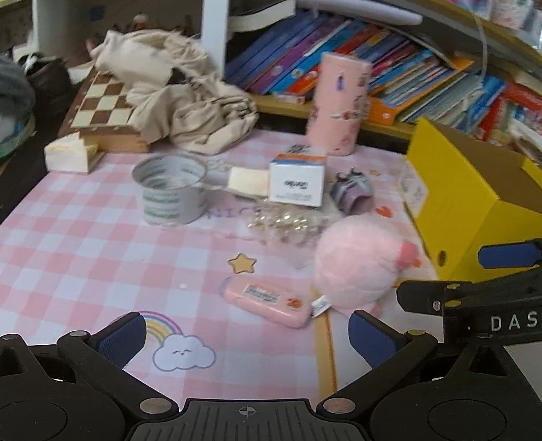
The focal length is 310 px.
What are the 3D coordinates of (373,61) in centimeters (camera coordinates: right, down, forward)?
(21.1, -32.4, 55.8)

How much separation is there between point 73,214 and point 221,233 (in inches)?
7.05

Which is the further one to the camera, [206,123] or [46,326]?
[206,123]

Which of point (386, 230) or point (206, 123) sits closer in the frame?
point (386, 230)

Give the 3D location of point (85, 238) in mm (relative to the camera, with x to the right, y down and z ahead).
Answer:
(-193, 16, 286)

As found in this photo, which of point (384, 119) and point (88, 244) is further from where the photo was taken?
point (384, 119)

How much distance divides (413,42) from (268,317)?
1.997 feet

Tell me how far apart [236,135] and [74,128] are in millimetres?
254

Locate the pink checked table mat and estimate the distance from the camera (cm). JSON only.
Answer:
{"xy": [80, 251], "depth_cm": 27.1}

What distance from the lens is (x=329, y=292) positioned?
0.238 meters

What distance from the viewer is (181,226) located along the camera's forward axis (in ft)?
1.054

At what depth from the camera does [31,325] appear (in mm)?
195

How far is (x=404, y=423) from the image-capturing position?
0.050 meters

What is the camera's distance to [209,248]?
0.988ft

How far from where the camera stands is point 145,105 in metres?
0.375

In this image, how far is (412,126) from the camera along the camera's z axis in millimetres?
624

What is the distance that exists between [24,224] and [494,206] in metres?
0.493

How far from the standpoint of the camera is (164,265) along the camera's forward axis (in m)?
0.275
